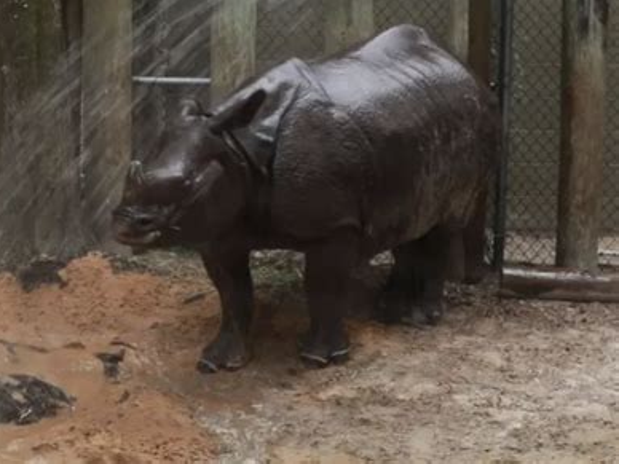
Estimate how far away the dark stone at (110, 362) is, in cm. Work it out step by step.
Endpoints: (112, 351), (112, 379)
True span ≈ 11.8 cm
Apparent span = 379 - 351 = 28 px
Focal length ≈ 2050 px
Depth = focal length * true span / apparent span = 2050 * 11.8 / 28 = 863.9 cm
